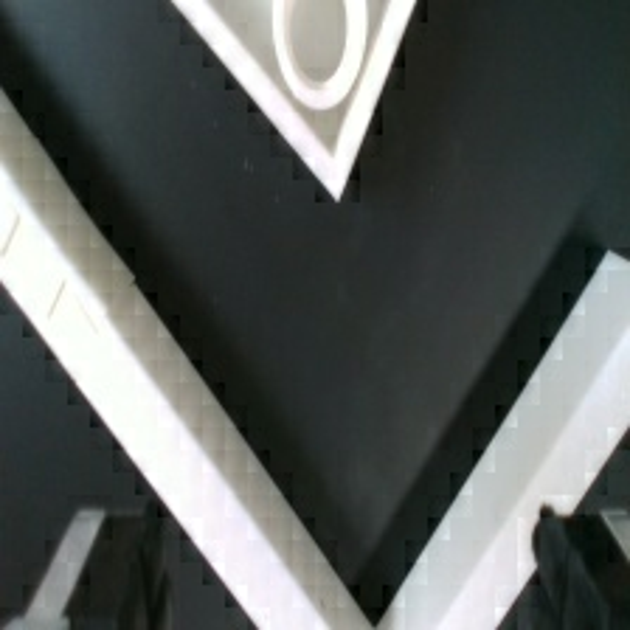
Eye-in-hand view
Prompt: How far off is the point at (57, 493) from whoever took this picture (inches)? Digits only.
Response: 8.1

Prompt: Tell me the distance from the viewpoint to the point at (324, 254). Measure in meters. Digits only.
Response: 0.195

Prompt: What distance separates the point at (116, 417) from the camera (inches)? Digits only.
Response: 6.9

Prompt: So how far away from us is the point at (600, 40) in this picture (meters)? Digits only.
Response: 0.188

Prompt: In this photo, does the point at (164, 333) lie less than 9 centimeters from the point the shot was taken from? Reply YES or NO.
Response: NO

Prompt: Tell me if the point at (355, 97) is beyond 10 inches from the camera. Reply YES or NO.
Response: NO

